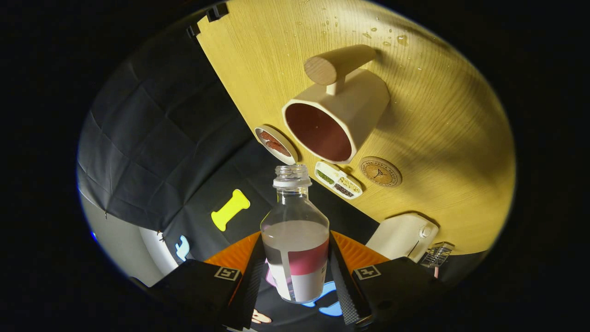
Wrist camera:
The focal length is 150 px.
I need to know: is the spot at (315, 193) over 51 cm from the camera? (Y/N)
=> Y
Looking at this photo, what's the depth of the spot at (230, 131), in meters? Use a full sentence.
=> Measured from the camera, the spot at (230, 131) is 0.975 m away.
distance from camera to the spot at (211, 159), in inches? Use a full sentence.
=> Looking through the camera, the spot at (211, 159) is about 39.0 in away.
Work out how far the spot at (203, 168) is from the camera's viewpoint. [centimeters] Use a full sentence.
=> The spot at (203, 168) appears at a camera distance of 97.9 cm.
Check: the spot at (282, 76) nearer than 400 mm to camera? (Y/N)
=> Y
